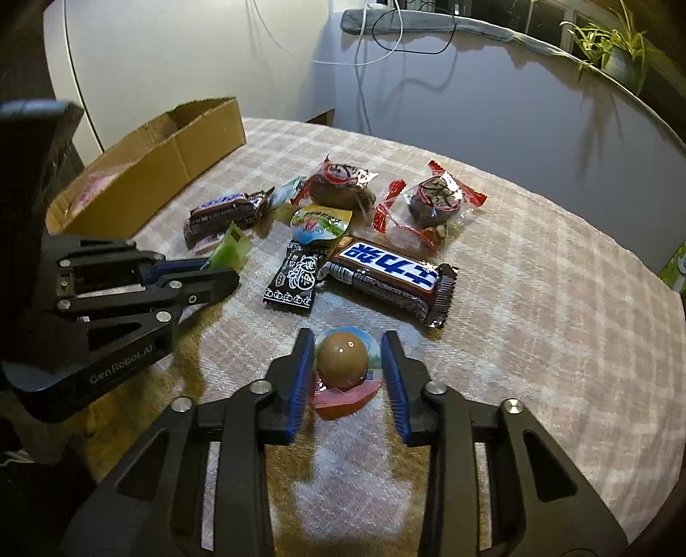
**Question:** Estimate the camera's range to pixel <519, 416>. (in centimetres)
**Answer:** 5.8

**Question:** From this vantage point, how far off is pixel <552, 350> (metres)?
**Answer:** 0.123

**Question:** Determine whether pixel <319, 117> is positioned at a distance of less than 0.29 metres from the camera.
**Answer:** no

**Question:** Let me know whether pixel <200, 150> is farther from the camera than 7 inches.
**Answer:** yes

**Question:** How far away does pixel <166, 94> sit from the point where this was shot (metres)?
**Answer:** 0.300

